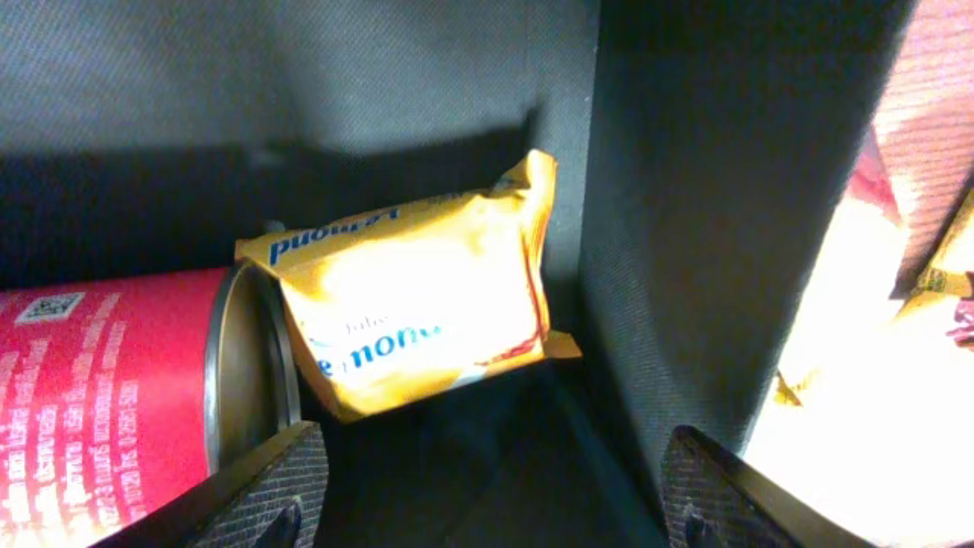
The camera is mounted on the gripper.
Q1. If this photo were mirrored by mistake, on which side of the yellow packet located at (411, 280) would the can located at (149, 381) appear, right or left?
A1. Right.

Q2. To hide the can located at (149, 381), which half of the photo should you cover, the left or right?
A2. Left.

